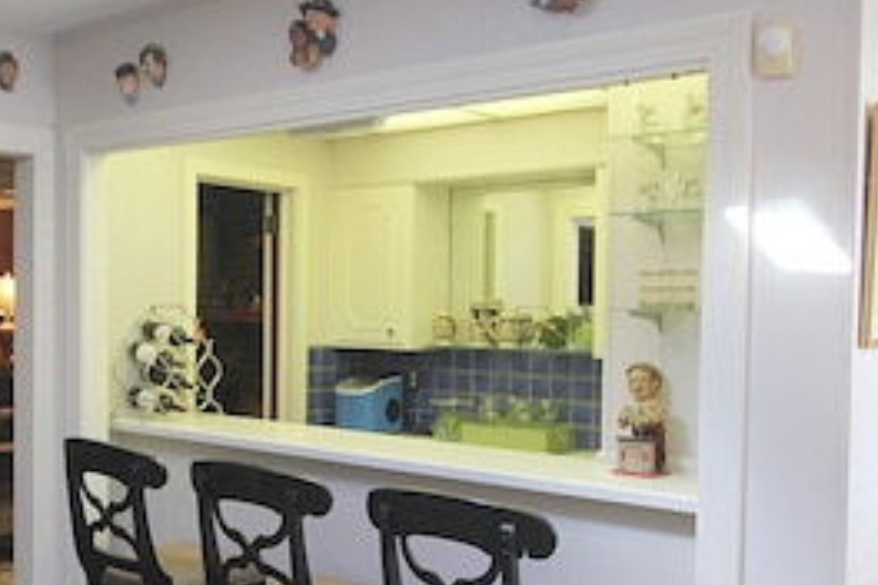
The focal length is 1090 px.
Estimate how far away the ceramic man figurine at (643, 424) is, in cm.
281.6
